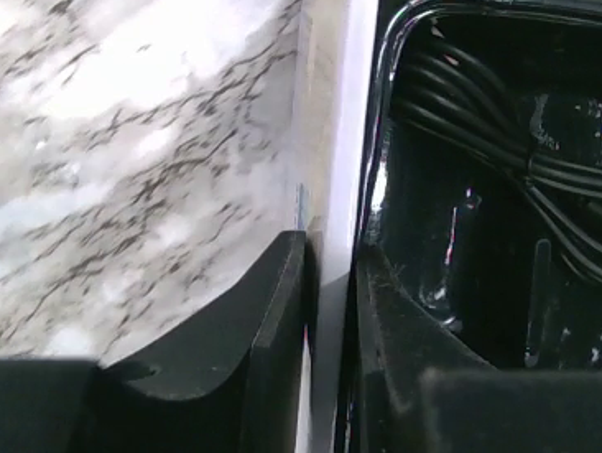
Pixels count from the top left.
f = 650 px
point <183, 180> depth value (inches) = 7
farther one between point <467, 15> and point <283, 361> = point <467, 15>
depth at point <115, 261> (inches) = 7
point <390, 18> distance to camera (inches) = 5
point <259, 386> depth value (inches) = 3
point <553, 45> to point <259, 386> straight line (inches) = 5
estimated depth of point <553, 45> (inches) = 6
